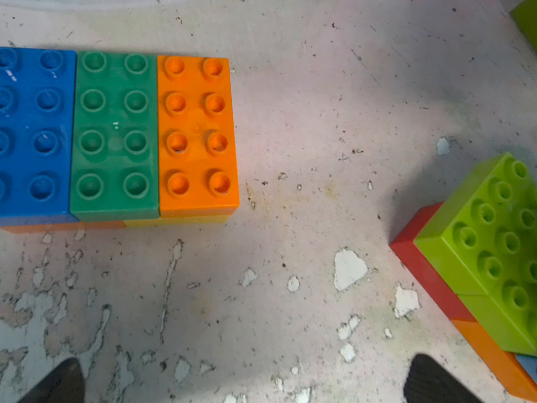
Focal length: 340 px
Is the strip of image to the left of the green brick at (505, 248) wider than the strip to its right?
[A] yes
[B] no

A

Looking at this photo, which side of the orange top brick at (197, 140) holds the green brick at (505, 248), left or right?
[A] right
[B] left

A

